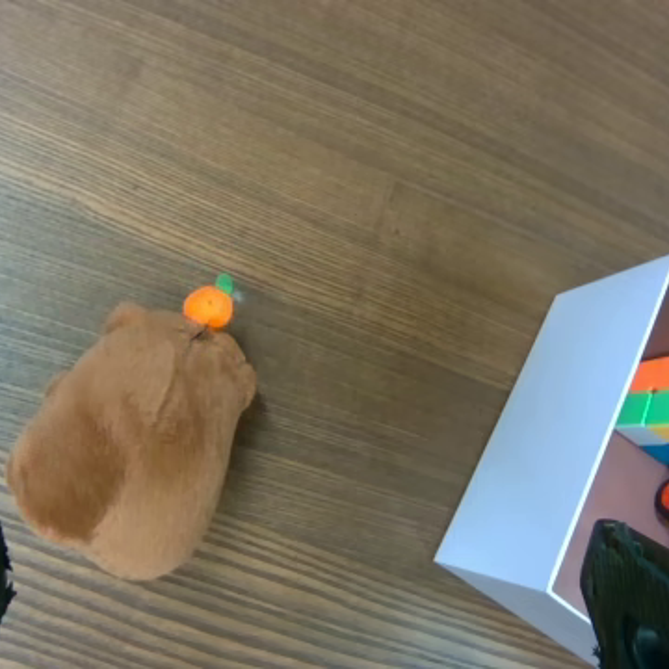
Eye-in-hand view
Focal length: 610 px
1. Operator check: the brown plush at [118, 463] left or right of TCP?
Confirmed: left.
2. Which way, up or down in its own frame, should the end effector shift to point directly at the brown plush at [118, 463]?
Go down.
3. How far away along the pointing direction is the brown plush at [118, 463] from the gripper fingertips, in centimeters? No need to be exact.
10 cm or so.
